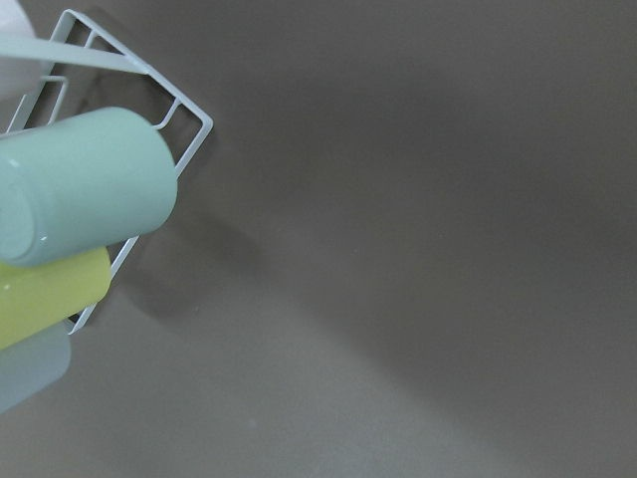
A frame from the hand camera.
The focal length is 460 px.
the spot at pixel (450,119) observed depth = 31 centimeters
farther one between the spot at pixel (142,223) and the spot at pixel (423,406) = the spot at pixel (423,406)
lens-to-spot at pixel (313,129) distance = 33 centimeters
